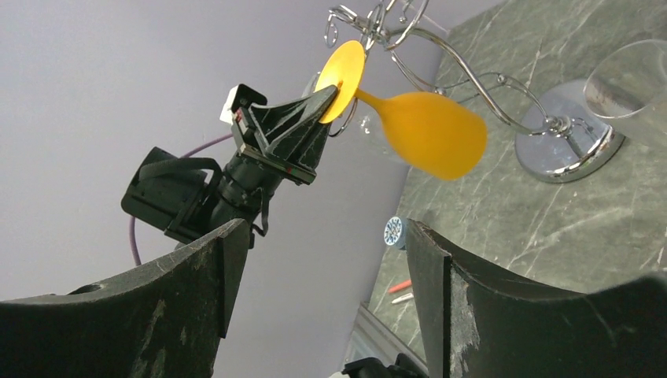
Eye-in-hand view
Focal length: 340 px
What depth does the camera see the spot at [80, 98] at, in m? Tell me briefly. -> The camera sees the spot at [80, 98] at a depth of 0.594 m.
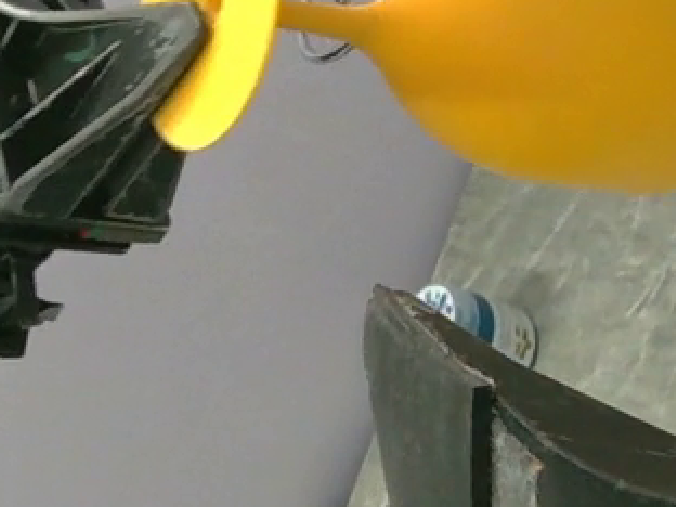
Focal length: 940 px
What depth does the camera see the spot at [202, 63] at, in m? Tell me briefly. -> The camera sees the spot at [202, 63] at a depth of 0.234 m.
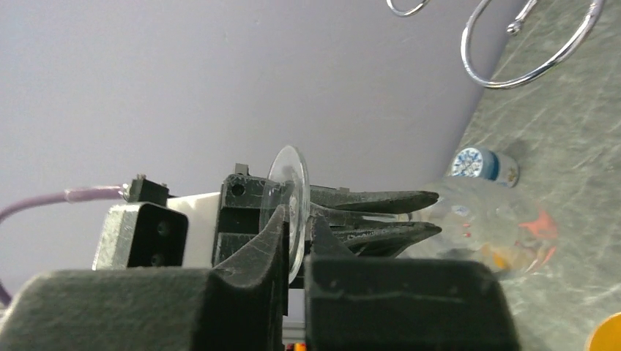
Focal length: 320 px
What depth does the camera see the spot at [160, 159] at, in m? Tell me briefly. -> The camera sees the spot at [160, 159] at a depth of 0.532 m.
